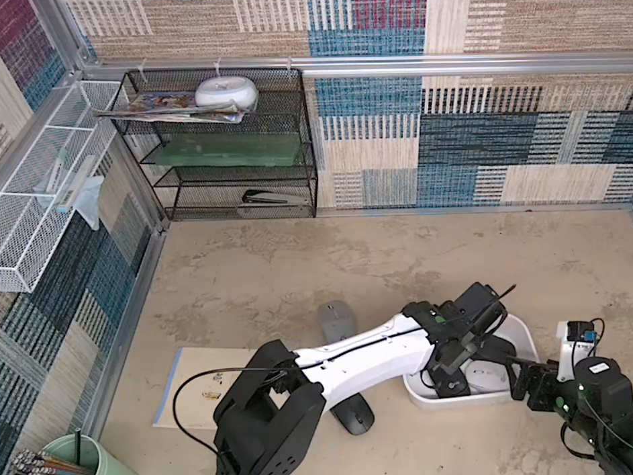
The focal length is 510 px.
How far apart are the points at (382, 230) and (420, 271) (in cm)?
15.2
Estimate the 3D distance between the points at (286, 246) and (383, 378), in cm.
64.4
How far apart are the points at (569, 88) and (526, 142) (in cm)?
14.7
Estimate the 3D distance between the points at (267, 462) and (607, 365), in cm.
44.2
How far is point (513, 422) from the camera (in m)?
0.911
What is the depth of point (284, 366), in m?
0.529
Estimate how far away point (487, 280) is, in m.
1.120
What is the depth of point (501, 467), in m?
0.858
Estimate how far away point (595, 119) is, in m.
1.091
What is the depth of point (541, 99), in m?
1.048
